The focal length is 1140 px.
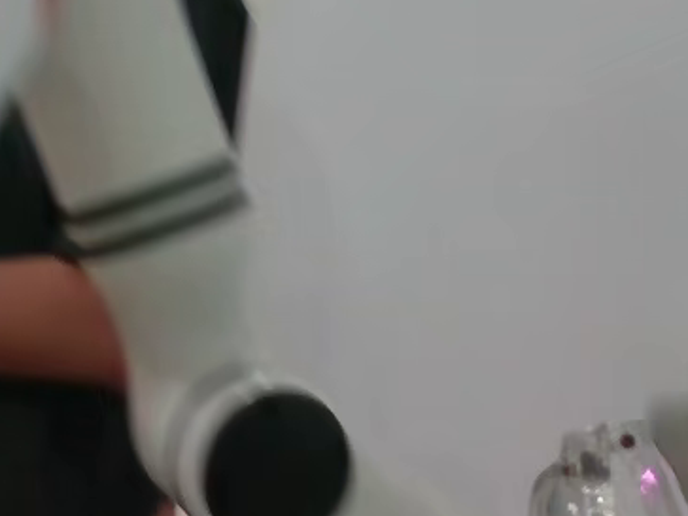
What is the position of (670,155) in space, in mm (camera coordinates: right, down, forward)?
(206, -65, 721)

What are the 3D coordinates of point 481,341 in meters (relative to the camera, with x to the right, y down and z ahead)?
(0.088, 0.054, 0.741)

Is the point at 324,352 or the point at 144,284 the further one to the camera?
the point at 324,352

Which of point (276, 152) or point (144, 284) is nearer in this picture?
point (144, 284)

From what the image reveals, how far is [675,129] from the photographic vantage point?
2.366 feet

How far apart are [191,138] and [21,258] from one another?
467mm

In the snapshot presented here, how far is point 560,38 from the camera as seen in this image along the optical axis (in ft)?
2.419

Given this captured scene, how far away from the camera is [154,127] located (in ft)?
1.319

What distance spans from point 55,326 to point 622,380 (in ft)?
1.243

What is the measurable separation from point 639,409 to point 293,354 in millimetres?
224

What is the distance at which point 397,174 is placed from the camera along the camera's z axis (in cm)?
75.4

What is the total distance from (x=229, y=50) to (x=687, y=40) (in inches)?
13.35

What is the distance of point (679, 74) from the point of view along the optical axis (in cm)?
72.2

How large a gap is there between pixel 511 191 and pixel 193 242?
1.205 feet

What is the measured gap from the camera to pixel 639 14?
28.68 inches

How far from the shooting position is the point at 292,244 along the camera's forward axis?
30.16 inches

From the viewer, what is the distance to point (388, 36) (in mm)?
758

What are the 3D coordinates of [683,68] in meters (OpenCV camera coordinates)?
(0.215, -0.120, 0.722)

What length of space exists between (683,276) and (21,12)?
1.614 ft

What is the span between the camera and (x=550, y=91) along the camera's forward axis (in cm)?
73.7

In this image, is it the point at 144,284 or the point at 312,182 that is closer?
the point at 144,284
